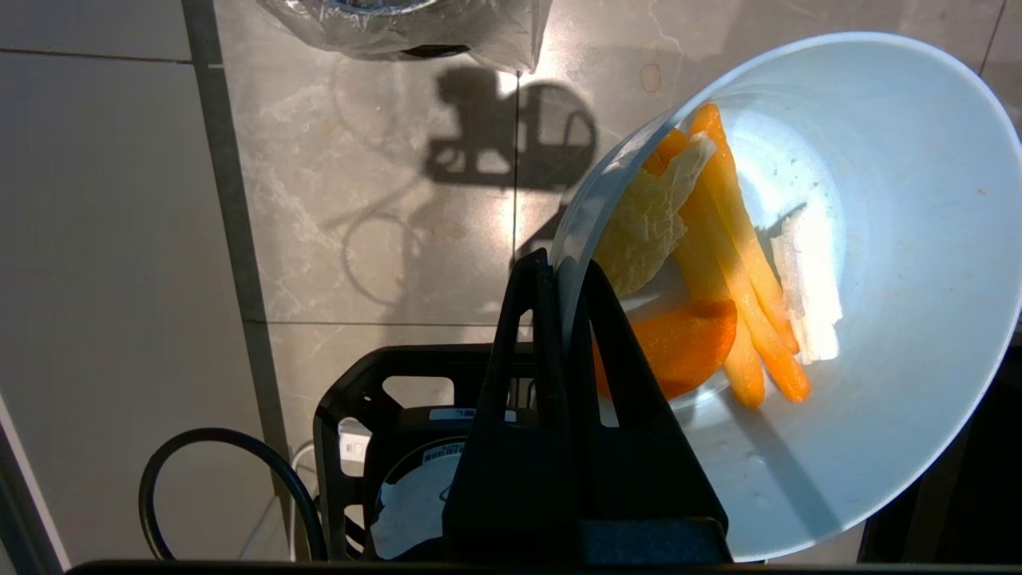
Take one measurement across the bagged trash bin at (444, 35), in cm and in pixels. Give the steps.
Physical span ≈ 21.3 cm
Opposite edges: (296, 35), (541, 35)
Span in the image = 541 - 296 = 245 px
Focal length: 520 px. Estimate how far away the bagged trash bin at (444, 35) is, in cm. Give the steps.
Distance from the camera = focal length · physical span / span in the image = 520 · 21.3 / 245 = 45.2 cm
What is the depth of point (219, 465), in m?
0.625
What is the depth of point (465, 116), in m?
0.668
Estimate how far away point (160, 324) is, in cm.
51.0
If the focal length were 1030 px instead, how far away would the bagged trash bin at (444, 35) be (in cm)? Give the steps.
Distance from the camera = focal length · physical span / span in the image = 1030 · 21.3 / 245 = 89.5 cm
